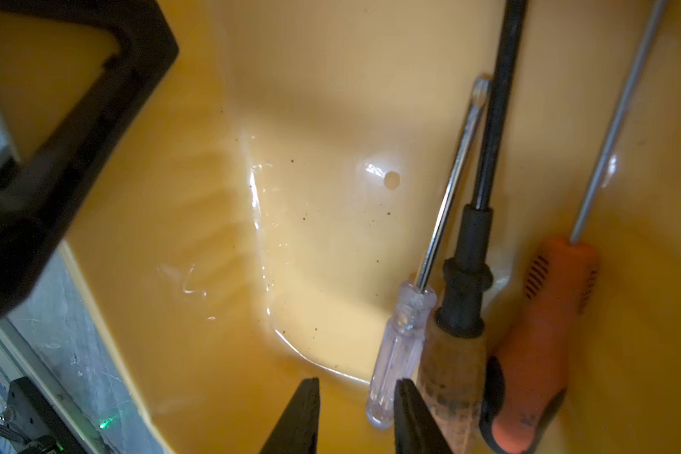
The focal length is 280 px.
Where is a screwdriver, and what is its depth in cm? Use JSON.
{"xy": [405, 332], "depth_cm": 11.9}
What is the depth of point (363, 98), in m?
0.101
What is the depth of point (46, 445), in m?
0.290
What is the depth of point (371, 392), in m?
0.132
